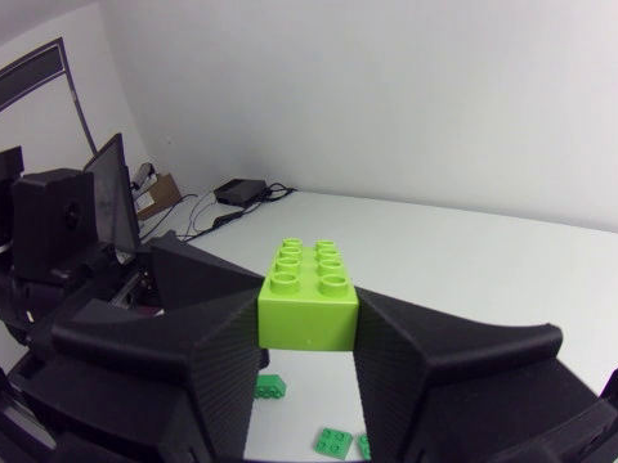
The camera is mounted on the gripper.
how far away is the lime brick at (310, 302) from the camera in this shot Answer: ~8.5 centimetres
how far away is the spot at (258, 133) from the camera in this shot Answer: ~100.6 centimetres
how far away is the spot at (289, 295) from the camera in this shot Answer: ~8.9 centimetres
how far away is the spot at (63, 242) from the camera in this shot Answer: ~11.0 centimetres
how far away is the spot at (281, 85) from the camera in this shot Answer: ~78.9 centimetres
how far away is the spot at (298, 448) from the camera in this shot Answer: ~27.7 centimetres
